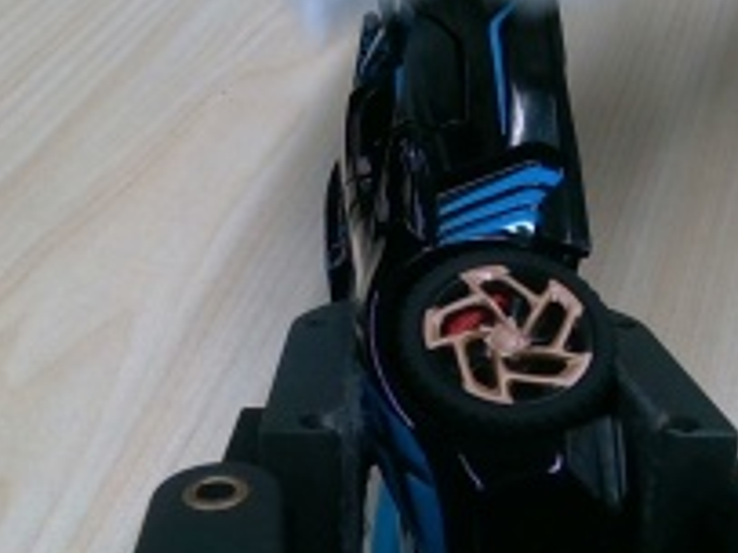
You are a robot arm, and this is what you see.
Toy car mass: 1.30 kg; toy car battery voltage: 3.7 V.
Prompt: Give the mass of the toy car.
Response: 1.30 kg

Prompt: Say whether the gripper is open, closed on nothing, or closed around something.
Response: Closed around something

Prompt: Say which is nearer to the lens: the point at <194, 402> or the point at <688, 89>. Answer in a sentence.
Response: That's the point at <194, 402>.

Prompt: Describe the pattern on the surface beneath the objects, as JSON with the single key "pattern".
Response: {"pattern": "wood grain"}

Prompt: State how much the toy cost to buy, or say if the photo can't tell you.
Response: Can't tell from the photo

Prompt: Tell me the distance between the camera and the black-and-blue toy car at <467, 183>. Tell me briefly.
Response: 3.5 inches or so.

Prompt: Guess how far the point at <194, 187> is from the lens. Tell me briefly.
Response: Roughly 7.6 inches.

